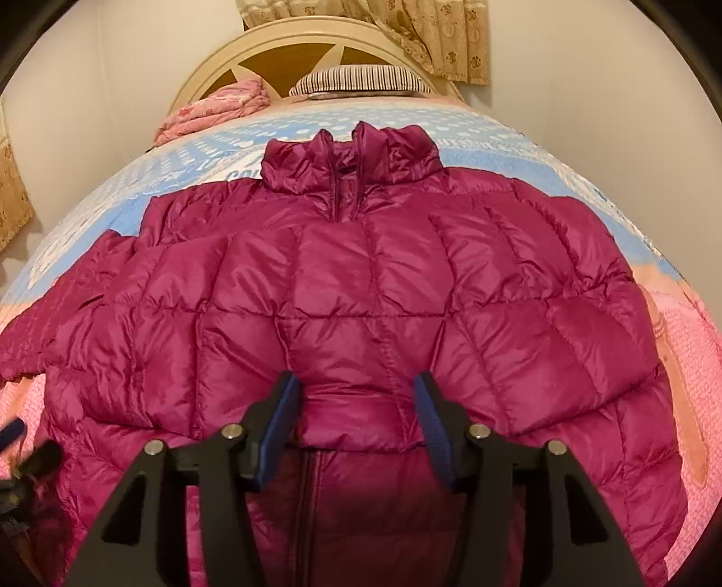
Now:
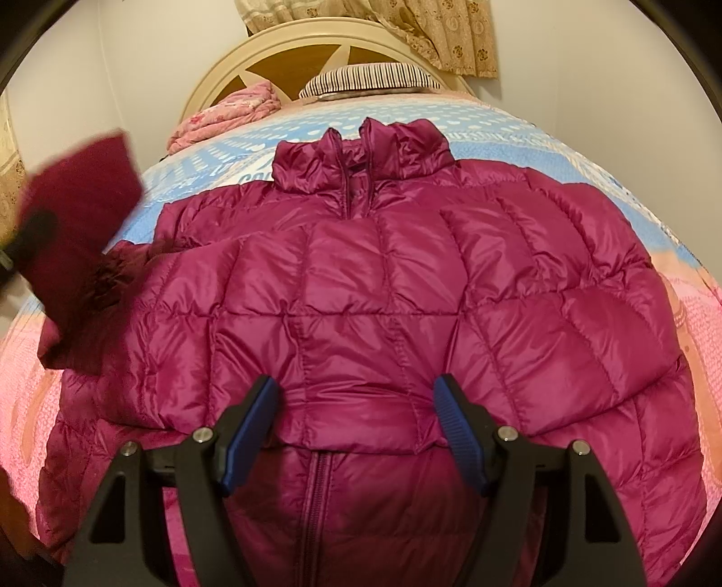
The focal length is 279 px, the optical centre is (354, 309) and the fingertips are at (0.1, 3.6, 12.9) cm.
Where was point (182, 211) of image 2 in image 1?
[170, 206]
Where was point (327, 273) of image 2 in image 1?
[316, 275]
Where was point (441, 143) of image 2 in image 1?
[431, 150]
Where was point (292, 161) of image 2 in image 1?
[282, 160]
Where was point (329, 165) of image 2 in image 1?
[320, 166]
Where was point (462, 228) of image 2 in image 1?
[449, 232]
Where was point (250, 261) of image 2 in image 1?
[238, 258]
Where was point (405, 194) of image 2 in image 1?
[394, 199]
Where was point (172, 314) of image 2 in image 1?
[158, 308]
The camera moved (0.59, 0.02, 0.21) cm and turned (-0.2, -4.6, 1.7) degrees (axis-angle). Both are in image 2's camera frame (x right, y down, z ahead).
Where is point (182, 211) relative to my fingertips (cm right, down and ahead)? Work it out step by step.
In image 1: (170, 206)
Lens distortion: too large to triangulate
Estimated depth ≈ 23.5 cm
Right of the camera ≈ -17.7 cm
Down from the camera ≈ -10.1 cm
From the fingertips = (right, down, depth) - fingertips = (-17.7, -10.1, 23.5) - (0.1, 3.6, 12.9) = (-17.8, -13.7, 10.6) cm
Would closing now pinch that exact spot? no
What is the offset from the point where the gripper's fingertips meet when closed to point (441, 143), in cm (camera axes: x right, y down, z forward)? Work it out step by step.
In image 1: (431, 150)
Lens distortion: too large to triangulate
Estimated depth ≈ 23.7 cm
Right of the camera ≈ 8.9 cm
Down from the camera ≈ -16.8 cm
From the fingertips = (right, down, depth) - fingertips = (8.9, -16.8, 23.7) - (0.1, 3.6, 12.9) = (8.8, -20.4, 10.8) cm
Would closing now pinch that exact spot? no
